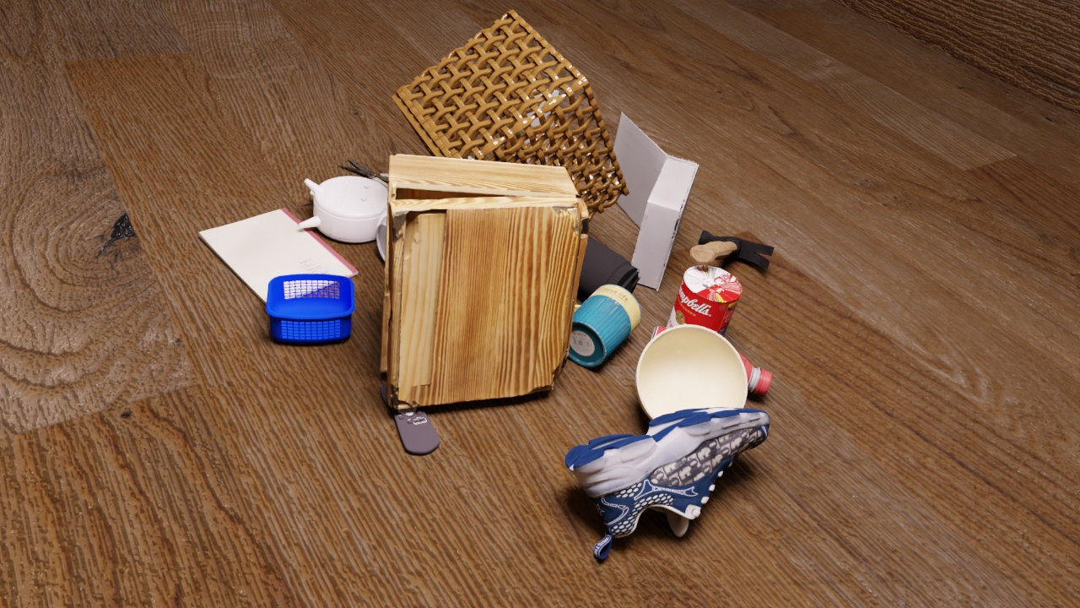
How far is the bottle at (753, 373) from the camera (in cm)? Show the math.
Endpoints: (655, 326), (768, 390)
Physical span ≈ 18.6 cm
Span in the image = √((768 − 655)² + (390 − 326)²) = 130 px
Focal length ≈ 770 px
Distance = focal length × physical span / span in the image = 770 × 18.6 / 130 = 110.2 cm
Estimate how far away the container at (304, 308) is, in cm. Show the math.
Endpoints: (265, 307), (355, 307)
Physical span ≈ 12.5 cm
Span in the image = 355 − 265 = 90 px
Distance = focal length × physical span / span in the image = 770 × 12.5 / 90 = 106.9 cm
